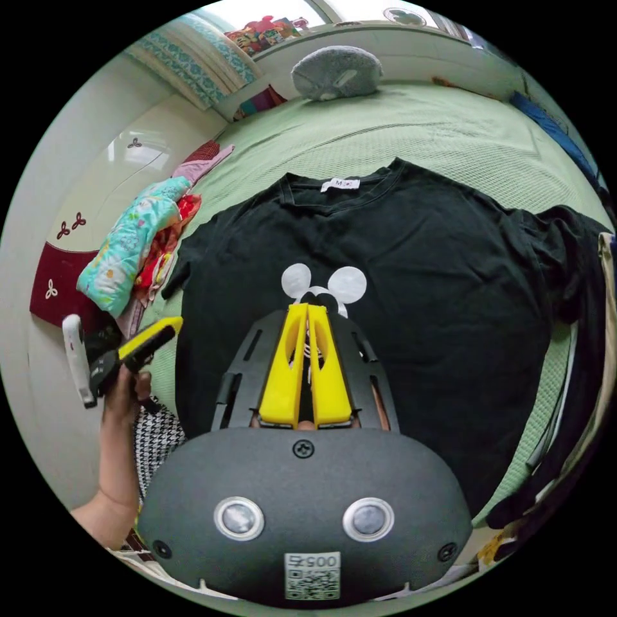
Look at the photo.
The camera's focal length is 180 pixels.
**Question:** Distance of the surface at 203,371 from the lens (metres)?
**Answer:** approximately 0.307 metres

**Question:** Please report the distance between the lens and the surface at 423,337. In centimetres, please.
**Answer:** approximately 17.9 centimetres

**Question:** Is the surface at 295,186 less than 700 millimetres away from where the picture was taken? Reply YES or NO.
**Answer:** YES

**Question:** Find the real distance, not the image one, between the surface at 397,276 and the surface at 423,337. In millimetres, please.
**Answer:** approximately 81 millimetres

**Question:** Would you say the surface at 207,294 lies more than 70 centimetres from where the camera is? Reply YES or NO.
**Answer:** NO

